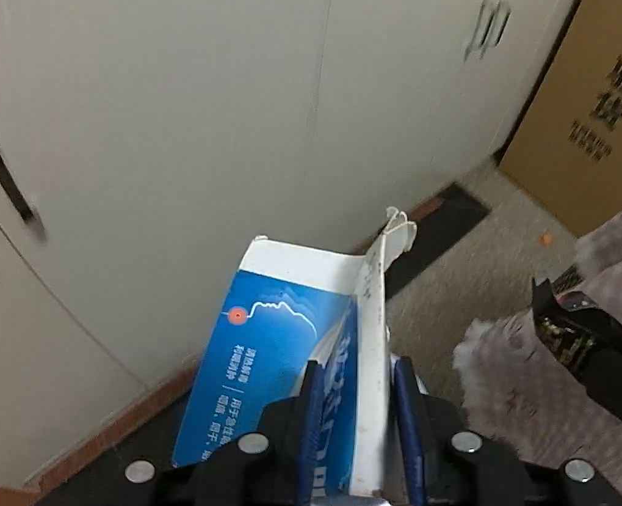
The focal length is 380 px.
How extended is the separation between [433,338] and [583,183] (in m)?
0.73

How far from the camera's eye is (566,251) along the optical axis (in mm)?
1001

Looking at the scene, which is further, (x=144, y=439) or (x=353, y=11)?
(x=144, y=439)

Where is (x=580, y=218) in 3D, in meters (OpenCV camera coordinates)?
(0.883, -0.130, 1.005)

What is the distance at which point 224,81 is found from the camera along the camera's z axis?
333 mm

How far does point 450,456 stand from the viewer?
0.07 metres

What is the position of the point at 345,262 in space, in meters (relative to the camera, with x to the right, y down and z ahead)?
(0.015, 0.004, 0.164)

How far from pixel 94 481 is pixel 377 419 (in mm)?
785

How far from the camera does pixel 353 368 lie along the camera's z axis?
0.359 feet

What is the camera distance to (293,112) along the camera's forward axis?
429 mm

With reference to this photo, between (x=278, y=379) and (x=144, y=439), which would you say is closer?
(x=278, y=379)

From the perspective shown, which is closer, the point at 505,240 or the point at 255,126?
the point at 255,126

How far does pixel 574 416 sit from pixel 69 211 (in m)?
0.58

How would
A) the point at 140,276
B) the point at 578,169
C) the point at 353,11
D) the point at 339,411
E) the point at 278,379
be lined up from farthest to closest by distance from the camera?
the point at 578,169 → the point at 140,276 → the point at 353,11 → the point at 278,379 → the point at 339,411

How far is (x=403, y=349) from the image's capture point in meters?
0.79

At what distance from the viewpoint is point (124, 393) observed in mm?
576

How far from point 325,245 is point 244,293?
1.961 feet

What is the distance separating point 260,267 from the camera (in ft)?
0.54

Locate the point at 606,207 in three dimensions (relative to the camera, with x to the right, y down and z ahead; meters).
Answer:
(0.922, -0.162, 0.909)

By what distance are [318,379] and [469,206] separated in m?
1.09

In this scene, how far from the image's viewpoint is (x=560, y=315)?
10.2 centimetres

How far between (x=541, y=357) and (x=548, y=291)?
29.0cm

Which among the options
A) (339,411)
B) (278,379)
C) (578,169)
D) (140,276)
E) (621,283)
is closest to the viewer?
(339,411)
